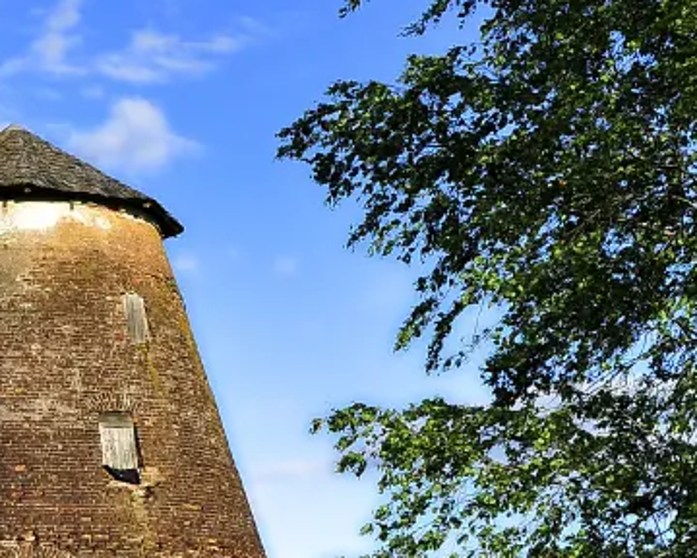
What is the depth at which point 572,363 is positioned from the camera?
11.3 metres

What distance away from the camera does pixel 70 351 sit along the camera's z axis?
23.0 m

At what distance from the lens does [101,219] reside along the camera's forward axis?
24.5 m

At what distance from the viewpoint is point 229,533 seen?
22998mm

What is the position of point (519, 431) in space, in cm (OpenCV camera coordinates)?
(131, 116, 1074)

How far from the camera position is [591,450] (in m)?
10.6

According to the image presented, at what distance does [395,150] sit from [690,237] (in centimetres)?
331

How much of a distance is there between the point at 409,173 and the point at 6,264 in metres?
12.6

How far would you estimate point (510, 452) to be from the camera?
35.5 ft

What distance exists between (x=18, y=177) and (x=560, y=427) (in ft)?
50.6

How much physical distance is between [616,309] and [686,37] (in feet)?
6.93

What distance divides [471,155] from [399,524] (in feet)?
10.7

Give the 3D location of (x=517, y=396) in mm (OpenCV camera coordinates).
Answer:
(1385, 958, 11522)

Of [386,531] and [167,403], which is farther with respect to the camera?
[167,403]

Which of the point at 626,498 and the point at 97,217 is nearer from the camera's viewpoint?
the point at 626,498

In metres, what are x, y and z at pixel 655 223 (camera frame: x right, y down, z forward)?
(2.45, -0.44, 11.19)

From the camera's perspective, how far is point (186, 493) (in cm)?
2272

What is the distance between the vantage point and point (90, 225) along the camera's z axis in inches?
958

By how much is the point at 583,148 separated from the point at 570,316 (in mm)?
1317

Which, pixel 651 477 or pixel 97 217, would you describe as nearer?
pixel 651 477

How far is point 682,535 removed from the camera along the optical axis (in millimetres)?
10477
